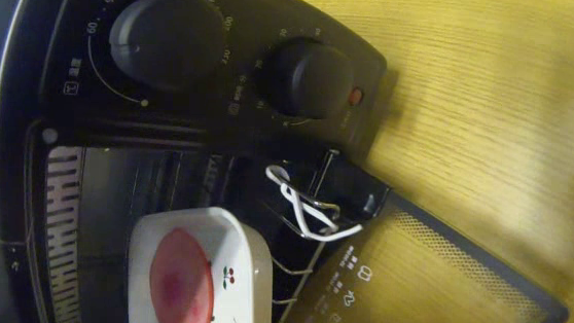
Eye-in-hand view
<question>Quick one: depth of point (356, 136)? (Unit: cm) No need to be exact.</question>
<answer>About 19 cm.</answer>
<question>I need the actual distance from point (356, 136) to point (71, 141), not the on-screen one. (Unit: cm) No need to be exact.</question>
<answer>That's roughly 15 cm.</answer>
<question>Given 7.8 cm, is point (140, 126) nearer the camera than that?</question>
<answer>No.</answer>
